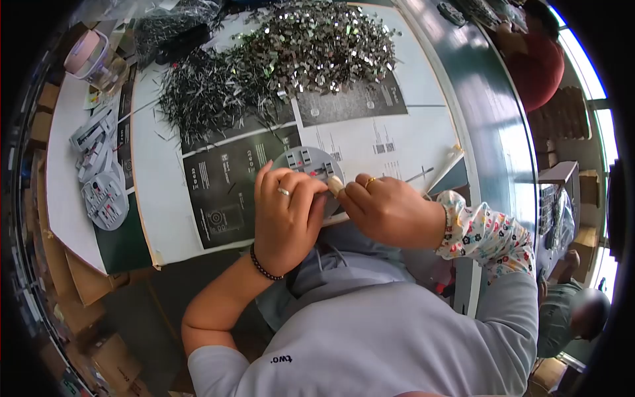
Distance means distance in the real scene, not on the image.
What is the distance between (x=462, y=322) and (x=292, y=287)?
0.319m

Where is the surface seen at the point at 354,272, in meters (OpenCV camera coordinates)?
(0.078, 0.123, 0.378)

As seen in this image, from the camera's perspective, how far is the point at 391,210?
20.0 centimetres

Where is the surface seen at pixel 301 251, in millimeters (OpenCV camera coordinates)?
(-15, 49, 236)

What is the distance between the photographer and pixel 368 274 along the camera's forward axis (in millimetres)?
378

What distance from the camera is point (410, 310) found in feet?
0.596

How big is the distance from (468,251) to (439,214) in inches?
2.66

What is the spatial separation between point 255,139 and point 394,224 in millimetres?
214

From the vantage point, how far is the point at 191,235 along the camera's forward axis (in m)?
0.266

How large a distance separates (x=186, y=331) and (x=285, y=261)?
0.218m

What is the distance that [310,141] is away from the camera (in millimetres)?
279

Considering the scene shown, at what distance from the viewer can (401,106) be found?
287mm

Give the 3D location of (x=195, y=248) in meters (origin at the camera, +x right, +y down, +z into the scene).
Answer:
(-0.182, 0.059, 0.270)

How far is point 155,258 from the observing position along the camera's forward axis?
0.846 ft

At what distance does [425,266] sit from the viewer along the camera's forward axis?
1.392 meters

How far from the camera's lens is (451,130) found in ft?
0.983
